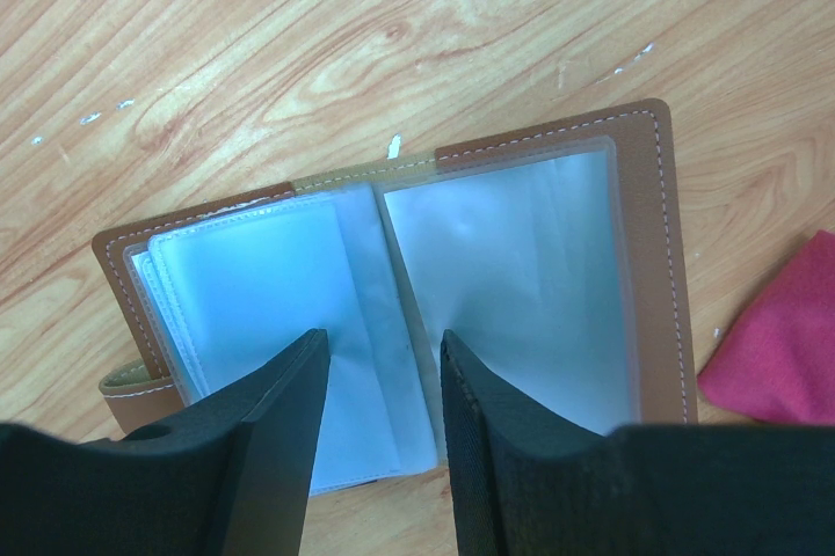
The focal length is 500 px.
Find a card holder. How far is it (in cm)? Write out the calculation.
Position in the image: (500, 238)
Endpoints: (142, 358), (681, 258)
Size in the image = √((681 − 142)² + (358 − 258)²) = 548 px
Physical size ≈ 16.2 cm
Depth = focal length × physical size / size in the image = 500 × 16.2 / 548 = 14.8 cm
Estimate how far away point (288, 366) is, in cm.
11.0
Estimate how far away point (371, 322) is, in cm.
14.5
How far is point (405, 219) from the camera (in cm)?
13.7
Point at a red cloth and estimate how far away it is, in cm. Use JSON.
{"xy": [801, 367], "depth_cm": 14.6}
